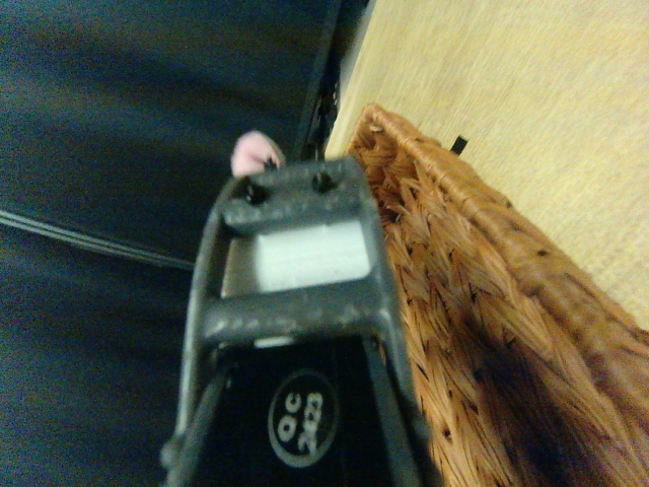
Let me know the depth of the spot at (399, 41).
32.8 centimetres.
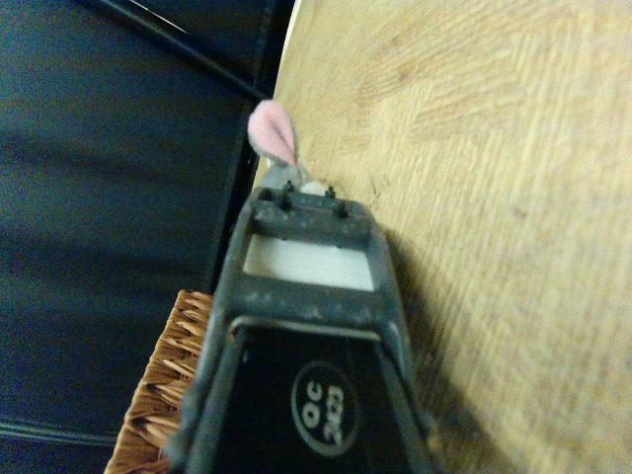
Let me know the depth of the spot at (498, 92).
6.7 centimetres.
